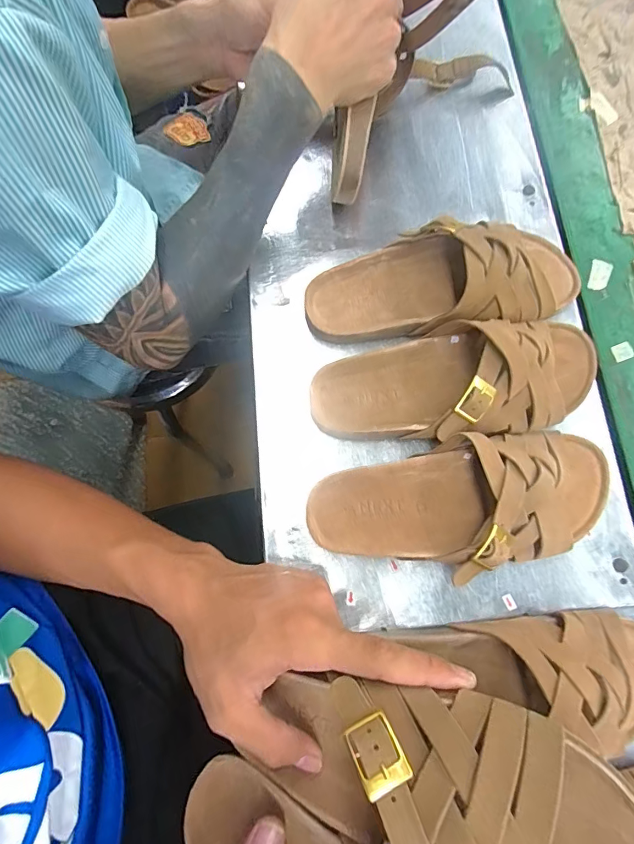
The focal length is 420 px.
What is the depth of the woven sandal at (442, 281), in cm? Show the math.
Edge pixels: (304, 299), (575, 266)
True size ≈ 23.4 cm
Apparent size = sqrt((575 - 304)^2 + (299 - 266)^2) = 273 px
Depth = focal length * true size / apparent size = 420 * 23.4 / 273 = 36.0 cm
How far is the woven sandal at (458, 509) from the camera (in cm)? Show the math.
Edge pixels: (320, 547), (605, 459)
True size ≈ 22.9 cm
Apparent size = sqrt((605 - 320)^2 + (547 - 459)^2) = 298 px
Depth = focal length * true size / apparent size = 420 * 22.9 / 298 = 32.3 cm
